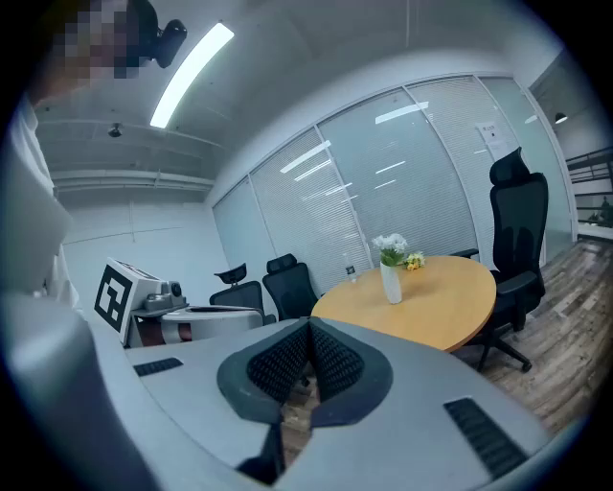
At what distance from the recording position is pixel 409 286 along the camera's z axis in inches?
26.09

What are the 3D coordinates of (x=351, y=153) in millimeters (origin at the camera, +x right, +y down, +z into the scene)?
(421, -890, 1251)

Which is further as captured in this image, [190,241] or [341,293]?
[190,241]

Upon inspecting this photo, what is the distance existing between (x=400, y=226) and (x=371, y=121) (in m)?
1.085

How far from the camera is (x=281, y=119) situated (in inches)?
58.48

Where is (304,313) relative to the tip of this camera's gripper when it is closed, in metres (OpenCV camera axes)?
(-0.044, 0.660, 1.321)

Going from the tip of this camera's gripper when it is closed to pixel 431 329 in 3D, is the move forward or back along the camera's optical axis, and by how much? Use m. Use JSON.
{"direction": "forward", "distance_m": 0.228}

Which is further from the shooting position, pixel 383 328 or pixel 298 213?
pixel 298 213

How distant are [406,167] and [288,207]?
1.269 metres

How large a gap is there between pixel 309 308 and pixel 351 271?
0.664 m

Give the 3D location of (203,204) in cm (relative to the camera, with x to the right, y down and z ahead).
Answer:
(-193.2, -73.6, 226.4)

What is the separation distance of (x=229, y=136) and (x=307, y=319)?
2867 millimetres

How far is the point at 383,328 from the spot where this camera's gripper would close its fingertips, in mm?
515

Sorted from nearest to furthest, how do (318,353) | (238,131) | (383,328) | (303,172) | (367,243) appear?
(318,353)
(383,328)
(367,243)
(303,172)
(238,131)

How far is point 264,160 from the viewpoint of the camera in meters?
1.655

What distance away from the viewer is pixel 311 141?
1392 mm

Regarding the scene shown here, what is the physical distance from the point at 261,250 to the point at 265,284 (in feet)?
1.794

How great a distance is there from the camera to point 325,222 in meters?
1.470

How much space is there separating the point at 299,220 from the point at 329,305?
101.3cm

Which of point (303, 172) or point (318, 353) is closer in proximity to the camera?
point (318, 353)

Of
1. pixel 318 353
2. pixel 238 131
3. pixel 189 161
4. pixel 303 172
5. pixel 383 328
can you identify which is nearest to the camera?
pixel 318 353

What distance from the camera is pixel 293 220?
161.5cm

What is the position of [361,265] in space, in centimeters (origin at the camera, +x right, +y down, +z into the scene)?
(52.3, 20.2, 138.4)

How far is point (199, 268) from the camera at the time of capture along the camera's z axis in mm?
1936

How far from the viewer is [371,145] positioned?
3.813ft

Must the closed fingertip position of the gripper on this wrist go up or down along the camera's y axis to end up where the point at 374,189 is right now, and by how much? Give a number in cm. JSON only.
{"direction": "up", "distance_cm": 56.7}

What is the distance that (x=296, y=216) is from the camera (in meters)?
1.592
